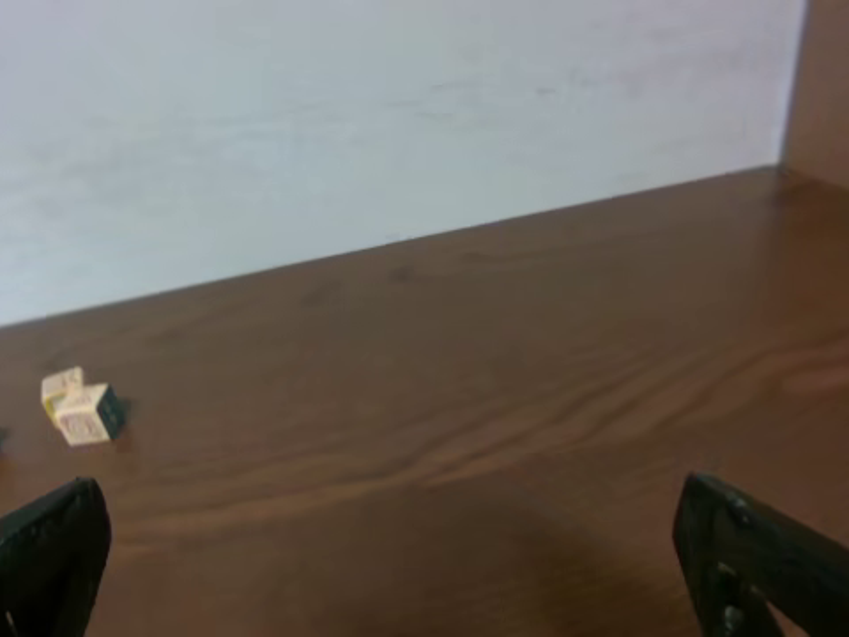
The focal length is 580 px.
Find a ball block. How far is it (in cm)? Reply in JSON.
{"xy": [89, 413], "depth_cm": 39.3}
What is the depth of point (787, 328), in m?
0.398
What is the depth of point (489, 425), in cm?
36.1
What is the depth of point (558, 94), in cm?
57.0
